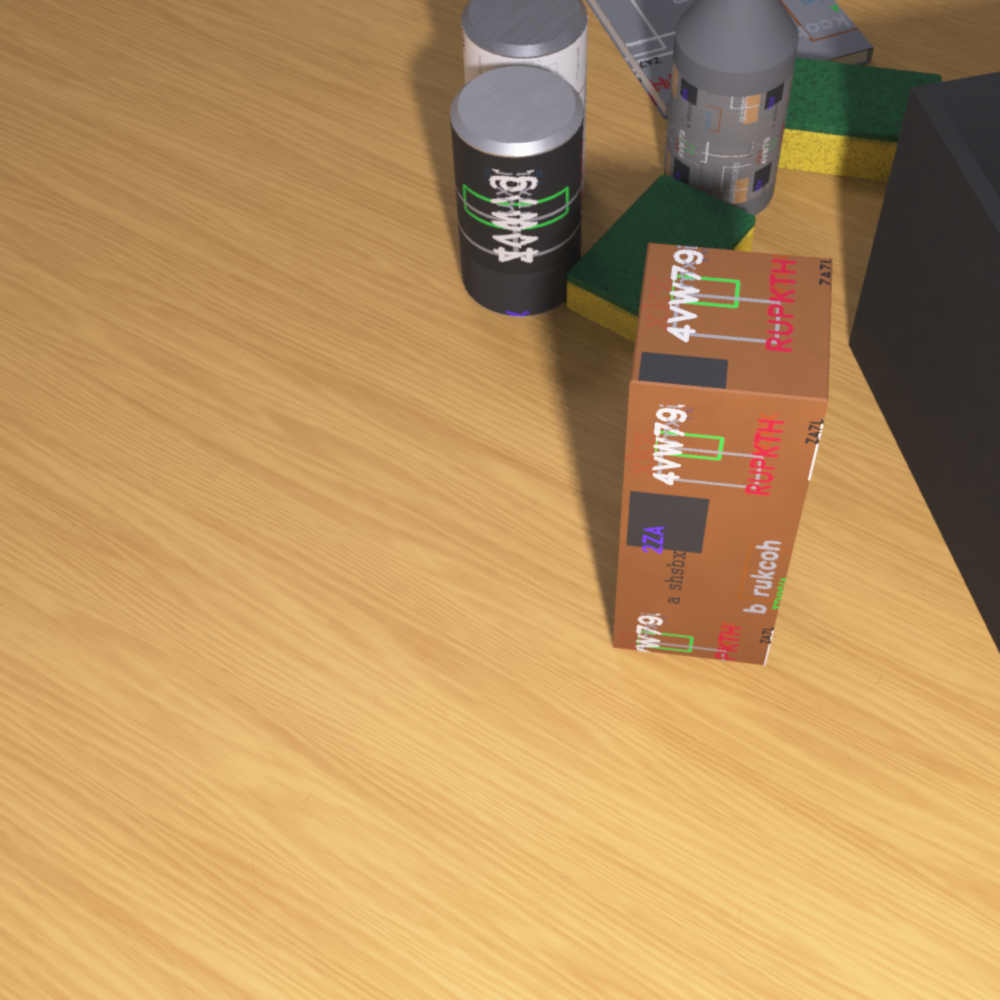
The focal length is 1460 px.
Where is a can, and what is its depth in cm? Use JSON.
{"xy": [518, 188], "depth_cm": 72.0}
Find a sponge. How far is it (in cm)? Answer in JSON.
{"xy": [846, 117], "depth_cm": 83.3}
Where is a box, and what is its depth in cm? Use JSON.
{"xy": [719, 446], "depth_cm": 54.6}
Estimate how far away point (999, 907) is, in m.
0.604
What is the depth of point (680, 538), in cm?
59.8
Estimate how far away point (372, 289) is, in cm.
81.7
